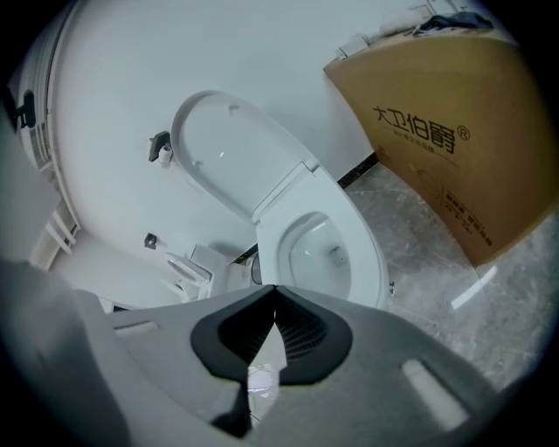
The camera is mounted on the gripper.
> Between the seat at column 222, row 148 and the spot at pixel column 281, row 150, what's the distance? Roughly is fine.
Taking depth into account, the seat at column 222, row 148 and the spot at pixel column 281, row 150 are 23 cm apart.
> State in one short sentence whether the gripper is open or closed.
The gripper looks closed.
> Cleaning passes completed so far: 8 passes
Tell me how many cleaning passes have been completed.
8 passes
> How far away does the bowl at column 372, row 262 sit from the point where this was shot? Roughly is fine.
The bowl at column 372, row 262 lies at roughly 23 cm from the camera.
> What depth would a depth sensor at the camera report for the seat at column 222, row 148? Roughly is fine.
In this image, the depth of the seat at column 222, row 148 is roughly 45 cm.
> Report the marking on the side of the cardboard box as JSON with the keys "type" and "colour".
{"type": "printed Chinese characters with a registered trademark symbol", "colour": "black"}
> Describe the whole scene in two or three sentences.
A fisheye view shows a room with pale walls and a shiny grey floor, where a white toilet stands with its lid raised. A large brown cardboard box with items on top is to the right, and another white fixture is farther back on the left. Part of the grey and black gripper fills the bottom of the view.
